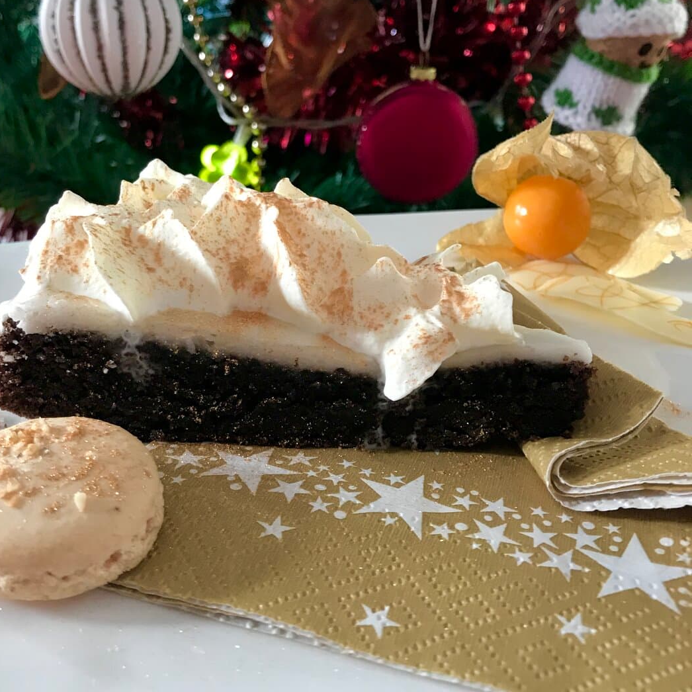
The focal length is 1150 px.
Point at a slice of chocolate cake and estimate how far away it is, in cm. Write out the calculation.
Position in the image: (268, 327)
Edge pixels: (1, 303), (587, 375)
Size in the image = √((587 - 1)² + (375 - 303)²) = 590 px
Real size ≈ 11.5 cm
Depth = focal length · real size / size in the image = 1150 · 11.5 / 590 = 22.4 cm
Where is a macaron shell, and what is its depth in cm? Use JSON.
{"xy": [41, 508], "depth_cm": 19.0}
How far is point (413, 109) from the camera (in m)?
0.28
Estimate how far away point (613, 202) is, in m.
0.28
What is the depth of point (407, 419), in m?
0.22
